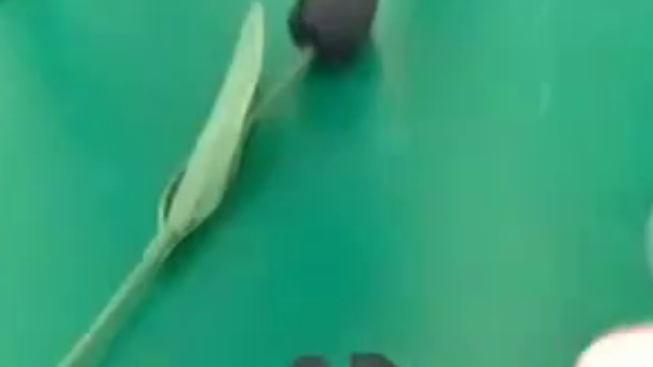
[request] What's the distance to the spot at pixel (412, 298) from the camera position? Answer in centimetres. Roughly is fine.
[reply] Measured from the camera, the spot at pixel (412, 298) is 25 centimetres away.
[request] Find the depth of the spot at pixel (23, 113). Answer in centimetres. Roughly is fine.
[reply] The estimated depth of the spot at pixel (23, 113) from the camera is 32 centimetres.
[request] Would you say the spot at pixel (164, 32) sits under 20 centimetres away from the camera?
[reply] Nope
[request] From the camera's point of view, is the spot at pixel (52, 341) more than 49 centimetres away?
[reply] Nope
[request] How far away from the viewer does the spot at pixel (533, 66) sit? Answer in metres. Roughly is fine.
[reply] The distance from the camera to the spot at pixel (533, 66) is 0.31 metres.
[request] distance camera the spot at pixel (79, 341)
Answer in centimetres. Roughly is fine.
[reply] From where the picture was taken, the spot at pixel (79, 341) is about 25 centimetres away.
